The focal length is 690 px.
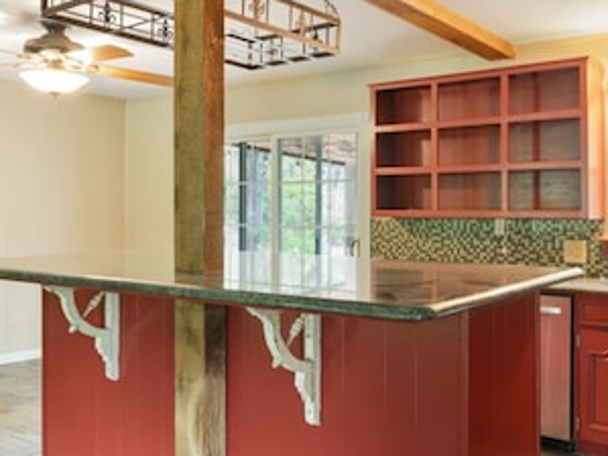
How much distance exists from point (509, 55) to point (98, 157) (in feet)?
12.8

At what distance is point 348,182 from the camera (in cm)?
530

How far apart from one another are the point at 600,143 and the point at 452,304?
3003 millimetres

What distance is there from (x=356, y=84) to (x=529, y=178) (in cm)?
157

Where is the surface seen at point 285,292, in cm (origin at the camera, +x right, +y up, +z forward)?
(-4, -15, 161)

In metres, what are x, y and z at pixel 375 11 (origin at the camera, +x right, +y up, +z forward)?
(0.40, 1.18, 3.86)

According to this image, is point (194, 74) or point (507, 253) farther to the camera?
point (507, 253)

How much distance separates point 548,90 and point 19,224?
4353mm

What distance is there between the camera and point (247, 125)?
19.2ft

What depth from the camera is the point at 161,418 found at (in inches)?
98.9

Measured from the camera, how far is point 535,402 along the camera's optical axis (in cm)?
222

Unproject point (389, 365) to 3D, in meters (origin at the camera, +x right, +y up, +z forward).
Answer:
(0.24, -0.38, 1.89)

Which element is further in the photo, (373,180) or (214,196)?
(373,180)

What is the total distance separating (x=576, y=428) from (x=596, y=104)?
1.83m

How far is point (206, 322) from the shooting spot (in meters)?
2.24

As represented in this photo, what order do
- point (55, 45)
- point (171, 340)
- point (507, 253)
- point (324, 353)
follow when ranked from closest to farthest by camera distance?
point (324, 353)
point (171, 340)
point (55, 45)
point (507, 253)

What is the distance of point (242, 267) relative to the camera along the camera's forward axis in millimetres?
2361

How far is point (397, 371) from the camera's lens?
1.87m

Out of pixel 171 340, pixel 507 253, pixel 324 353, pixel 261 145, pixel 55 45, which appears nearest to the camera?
pixel 324 353

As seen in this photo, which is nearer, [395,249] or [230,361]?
[230,361]

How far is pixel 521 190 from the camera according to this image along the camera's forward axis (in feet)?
14.2

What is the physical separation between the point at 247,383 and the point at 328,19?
1.75m

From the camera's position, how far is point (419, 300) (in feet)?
4.69
